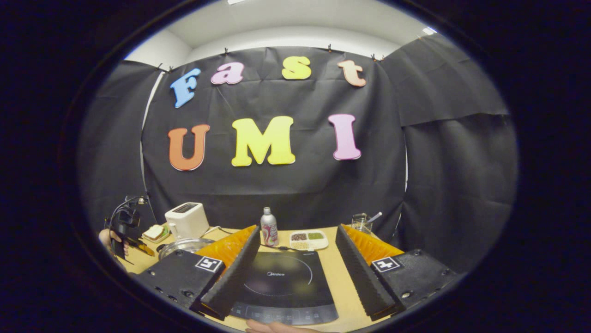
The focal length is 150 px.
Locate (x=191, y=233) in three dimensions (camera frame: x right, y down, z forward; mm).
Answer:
(-498, 344, 503)

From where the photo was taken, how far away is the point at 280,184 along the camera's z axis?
0.815 meters

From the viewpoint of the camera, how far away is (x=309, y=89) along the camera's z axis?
79.3 cm

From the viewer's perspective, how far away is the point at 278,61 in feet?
2.455

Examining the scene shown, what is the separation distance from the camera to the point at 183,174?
719 mm

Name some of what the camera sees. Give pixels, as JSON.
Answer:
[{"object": "clear glass", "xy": [360, 223]}]

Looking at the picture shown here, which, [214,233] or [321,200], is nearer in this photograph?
[214,233]

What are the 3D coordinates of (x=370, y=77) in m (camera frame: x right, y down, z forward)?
(0.538, -0.760, 0.764)

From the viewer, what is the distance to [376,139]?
0.807 meters

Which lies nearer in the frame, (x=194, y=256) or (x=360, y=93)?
(x=194, y=256)

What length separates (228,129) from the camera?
2.487ft

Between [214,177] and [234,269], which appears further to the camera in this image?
[214,177]

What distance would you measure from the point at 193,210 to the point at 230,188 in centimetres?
27.8

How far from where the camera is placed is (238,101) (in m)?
0.747

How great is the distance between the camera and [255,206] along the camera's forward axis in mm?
803

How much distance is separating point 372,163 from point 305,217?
21.36 inches

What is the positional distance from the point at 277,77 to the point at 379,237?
4.625ft

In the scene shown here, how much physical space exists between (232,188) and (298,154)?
44.1cm
